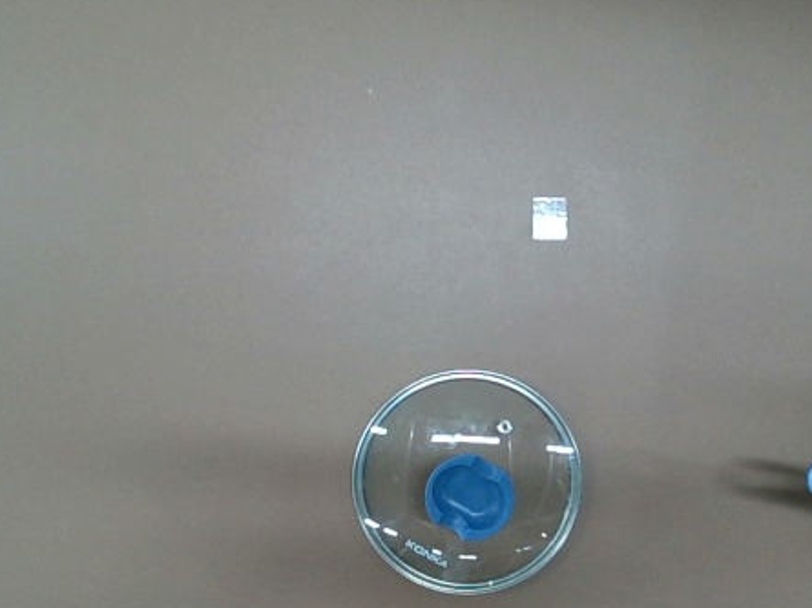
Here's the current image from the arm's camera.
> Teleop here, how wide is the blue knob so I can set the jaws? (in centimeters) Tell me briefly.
Something like 6.3 cm.
